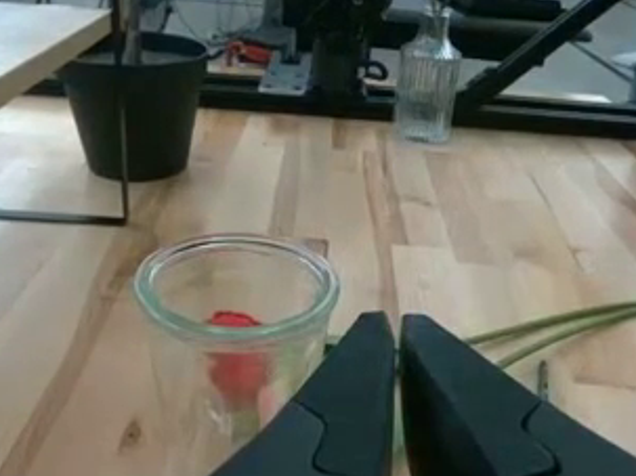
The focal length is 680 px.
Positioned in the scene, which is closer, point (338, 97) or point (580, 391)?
point (580, 391)

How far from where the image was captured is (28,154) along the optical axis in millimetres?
561

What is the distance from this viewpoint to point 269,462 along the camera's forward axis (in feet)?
0.20

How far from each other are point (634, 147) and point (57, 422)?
24.23 inches

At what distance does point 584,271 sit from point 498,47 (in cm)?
56.3

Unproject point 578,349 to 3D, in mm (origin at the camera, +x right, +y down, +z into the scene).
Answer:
(146, 62, 377)

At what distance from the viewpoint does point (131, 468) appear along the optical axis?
0.940 ft

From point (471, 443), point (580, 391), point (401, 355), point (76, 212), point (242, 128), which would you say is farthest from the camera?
point (242, 128)

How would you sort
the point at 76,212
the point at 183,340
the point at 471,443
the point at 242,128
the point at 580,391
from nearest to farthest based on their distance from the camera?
the point at 471,443 < the point at 183,340 < the point at 580,391 < the point at 76,212 < the point at 242,128

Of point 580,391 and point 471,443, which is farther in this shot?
point 580,391

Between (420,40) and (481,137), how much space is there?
0.386 ft

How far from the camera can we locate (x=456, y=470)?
0.07m

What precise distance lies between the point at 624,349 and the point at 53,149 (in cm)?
46.1

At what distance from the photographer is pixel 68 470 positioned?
284mm

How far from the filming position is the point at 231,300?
0.17 meters

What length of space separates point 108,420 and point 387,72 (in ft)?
1.83

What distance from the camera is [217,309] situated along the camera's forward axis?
17.0 cm

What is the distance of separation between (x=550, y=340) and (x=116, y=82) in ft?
1.13

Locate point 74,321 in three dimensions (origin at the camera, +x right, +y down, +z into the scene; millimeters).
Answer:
(-130, 45, 369)

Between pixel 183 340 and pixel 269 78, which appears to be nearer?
pixel 183 340

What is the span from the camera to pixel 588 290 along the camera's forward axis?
434 millimetres

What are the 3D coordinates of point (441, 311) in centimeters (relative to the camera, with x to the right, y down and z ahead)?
(7.4, 4.3, 40.2)

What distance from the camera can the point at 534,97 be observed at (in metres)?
0.76
